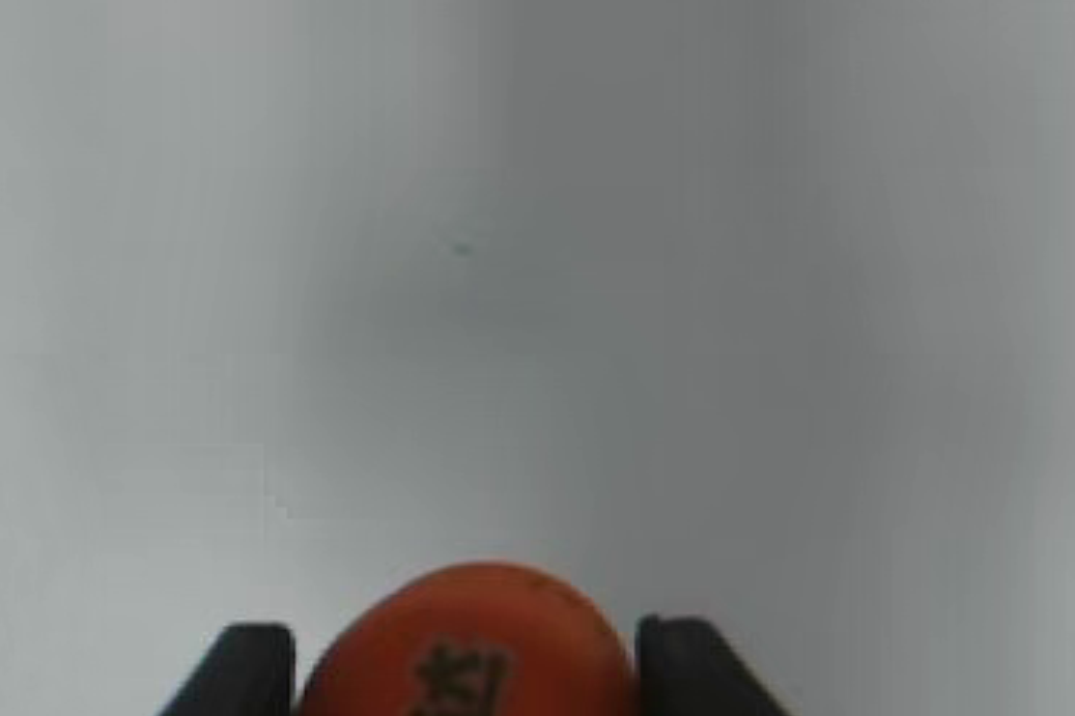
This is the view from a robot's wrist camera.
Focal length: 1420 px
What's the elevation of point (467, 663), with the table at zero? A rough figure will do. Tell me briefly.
It's 0.08 m up.
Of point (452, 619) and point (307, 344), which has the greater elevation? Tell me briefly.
Point (452, 619) is higher.
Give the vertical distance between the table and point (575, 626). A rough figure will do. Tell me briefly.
It's 0.08 m up.
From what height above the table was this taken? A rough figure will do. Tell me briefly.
It's 0.19 m up.
